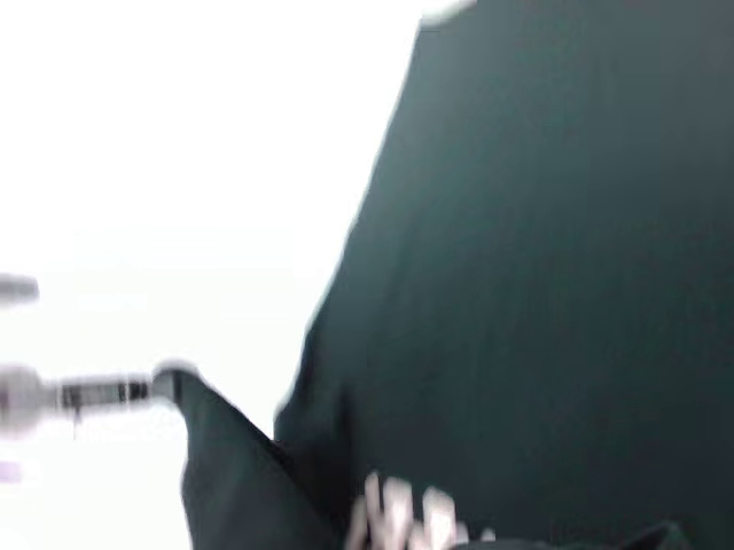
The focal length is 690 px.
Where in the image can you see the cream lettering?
[401,517]

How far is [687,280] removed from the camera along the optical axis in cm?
35.7
